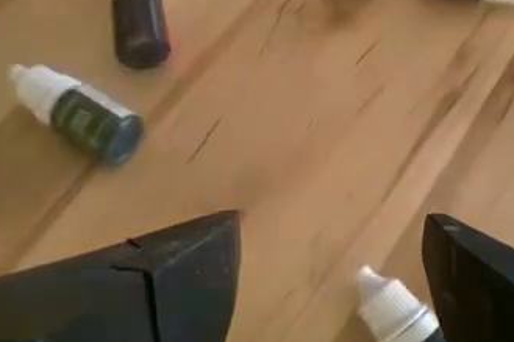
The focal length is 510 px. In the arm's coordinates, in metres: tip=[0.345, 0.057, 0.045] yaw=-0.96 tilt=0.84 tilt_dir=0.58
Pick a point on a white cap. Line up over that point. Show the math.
White cap: pixel (400, 319)
Going straight down, the gripper lands at: (318, 284)
Gap right in the image: about 0.021 m
Gap up in the image: about -0.011 m
Image right, in the arm's axes = (cos(yaw), sin(yaw)) = (cos(-0.96), sin(-0.96)) = (0.574, -0.819)
Image up, in the arm's axes = (-sin(yaw), cos(yaw)) = (0.819, 0.574)
Move = gap right * image right + gap up * image up = 0.021 * (0.574, -0.819) + (-0.011) * (0.819, 0.574) = (0.003, -0.024) m
Target = tip + move = (0.345, 0.057) + (0.003, -0.024) = (0.348, 0.033) m
Distance to move = sqrt(0.003^2 + (-0.024)^2) = 0.024 m
Lined up before moving (within 0.02 m)? 0.024 >= 0.02, so no
